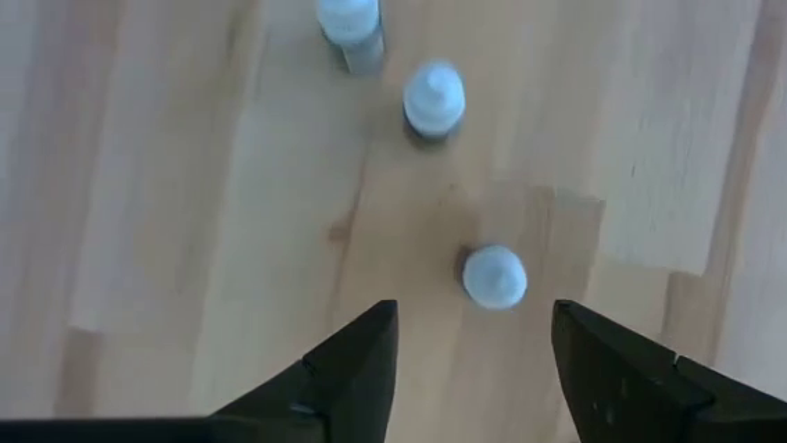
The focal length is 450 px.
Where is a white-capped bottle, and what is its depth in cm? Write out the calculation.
Location: (433, 90)
Edge pixels: (404, 100), (465, 100)
Span in the image = 465 - 404 = 61 px
Real span ≈ 1.7 cm
Distance from the camera = focal length × real span / span in the image = 450 × 1.7 / 61 = 12.5 cm
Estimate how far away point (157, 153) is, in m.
0.154
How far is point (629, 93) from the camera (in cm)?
16.4
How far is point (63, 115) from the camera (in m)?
0.152
